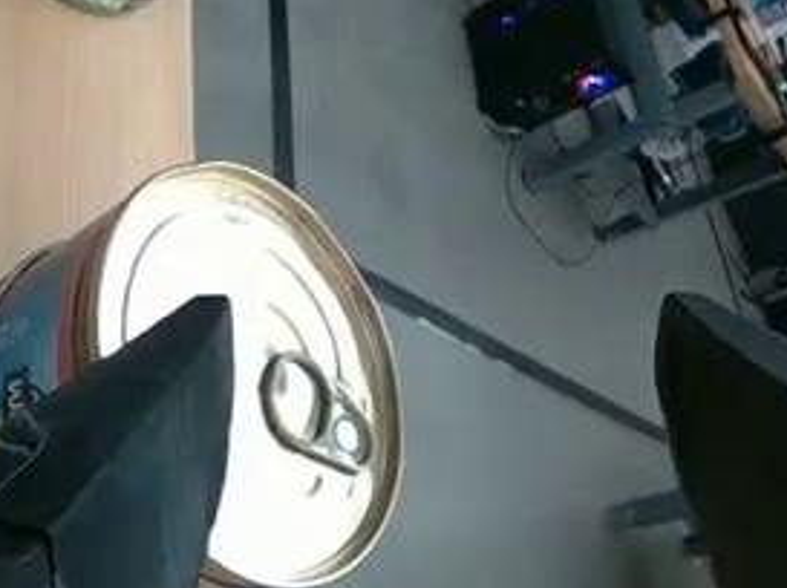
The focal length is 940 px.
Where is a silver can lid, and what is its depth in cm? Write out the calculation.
Pixel: (220, 234)
Opposite edges: (162, 174), (356, 567)
Size in the image = √((356 - 162)² + (567 - 174)²) = 438 px
Physical size ≈ 8.6 cm
Distance = focal length × physical size / size in the image = 940 × 8.6 / 438 = 18.5 cm
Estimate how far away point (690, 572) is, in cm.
299.3
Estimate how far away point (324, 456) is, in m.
0.193
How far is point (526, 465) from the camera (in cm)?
242.8
